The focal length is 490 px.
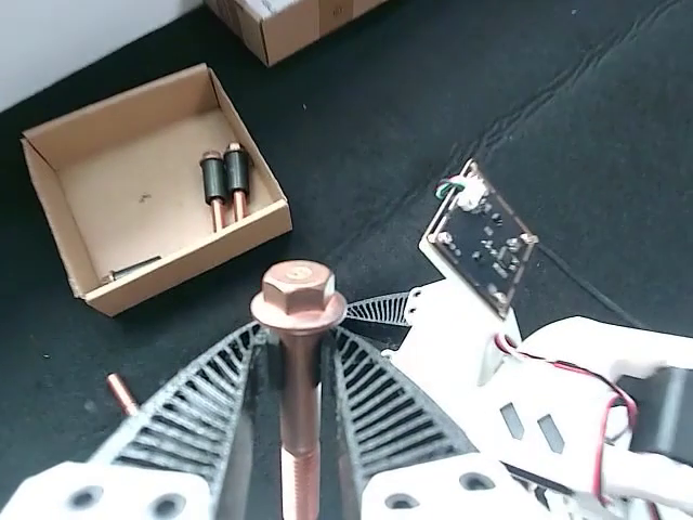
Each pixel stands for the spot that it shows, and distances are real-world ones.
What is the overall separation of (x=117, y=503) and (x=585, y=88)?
512 mm

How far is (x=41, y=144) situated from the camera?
380 mm

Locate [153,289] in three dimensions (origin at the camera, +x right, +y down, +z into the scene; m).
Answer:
(-0.129, 0.027, 0.350)

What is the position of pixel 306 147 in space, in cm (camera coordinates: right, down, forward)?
(-2.5, -9.0, 42.4)

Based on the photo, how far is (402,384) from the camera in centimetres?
10.1

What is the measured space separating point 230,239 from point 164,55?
226mm

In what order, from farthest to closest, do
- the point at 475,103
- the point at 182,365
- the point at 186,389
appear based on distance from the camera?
the point at 475,103, the point at 182,365, the point at 186,389

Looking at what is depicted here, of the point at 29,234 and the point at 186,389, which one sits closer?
the point at 186,389

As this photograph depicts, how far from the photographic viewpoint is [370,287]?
369 millimetres

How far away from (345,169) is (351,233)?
2.41 inches

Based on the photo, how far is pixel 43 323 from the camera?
34.8cm

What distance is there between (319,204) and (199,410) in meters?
0.314

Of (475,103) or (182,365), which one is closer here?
(182,365)

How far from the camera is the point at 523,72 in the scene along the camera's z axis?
18.60 inches

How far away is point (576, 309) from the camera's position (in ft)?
1.203

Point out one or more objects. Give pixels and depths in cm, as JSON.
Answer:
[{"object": "copper bolt", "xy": [298, 313], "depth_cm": 11.7}]

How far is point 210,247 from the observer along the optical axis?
34.1 cm

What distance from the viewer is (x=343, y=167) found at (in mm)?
417
